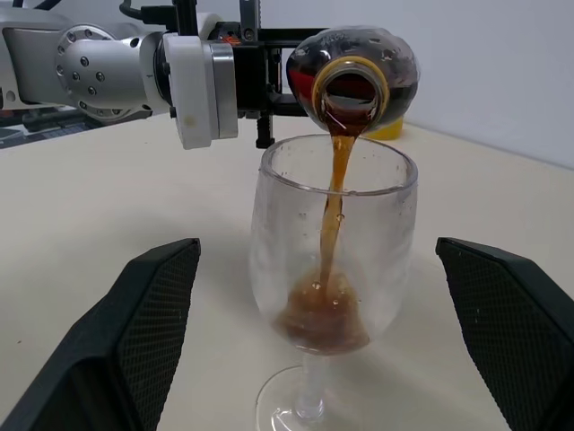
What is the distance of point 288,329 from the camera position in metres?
0.16

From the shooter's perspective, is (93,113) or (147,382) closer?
(147,382)

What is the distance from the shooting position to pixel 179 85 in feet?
0.63

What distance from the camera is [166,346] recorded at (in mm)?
76

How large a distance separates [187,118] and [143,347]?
0.521ft

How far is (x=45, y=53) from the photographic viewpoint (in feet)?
0.76

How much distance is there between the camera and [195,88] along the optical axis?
0.633ft

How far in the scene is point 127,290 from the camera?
6.8cm

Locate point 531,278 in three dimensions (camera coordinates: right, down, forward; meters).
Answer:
(0.051, 0.013, 0.071)

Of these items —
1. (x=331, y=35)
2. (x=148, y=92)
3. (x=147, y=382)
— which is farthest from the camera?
(x=148, y=92)

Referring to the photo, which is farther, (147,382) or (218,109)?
(218,109)

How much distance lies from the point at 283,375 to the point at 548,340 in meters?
0.22

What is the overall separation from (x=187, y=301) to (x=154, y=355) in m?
0.02

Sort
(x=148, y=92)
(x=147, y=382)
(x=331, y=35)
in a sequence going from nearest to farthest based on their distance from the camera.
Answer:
(x=147, y=382) < (x=331, y=35) < (x=148, y=92)

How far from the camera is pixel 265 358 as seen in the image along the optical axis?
267mm

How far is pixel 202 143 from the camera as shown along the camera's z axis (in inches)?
8.35

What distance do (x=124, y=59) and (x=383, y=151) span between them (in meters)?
0.17

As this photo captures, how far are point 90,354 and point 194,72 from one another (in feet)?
0.54

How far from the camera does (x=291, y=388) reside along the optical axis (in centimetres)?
24.8

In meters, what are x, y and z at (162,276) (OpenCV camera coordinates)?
(-0.025, 0.013, 0.076)

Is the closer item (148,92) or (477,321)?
(477,321)

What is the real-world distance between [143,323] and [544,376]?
0.07 m

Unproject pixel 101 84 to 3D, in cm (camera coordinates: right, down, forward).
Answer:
(-11.4, -8.3, 22.9)
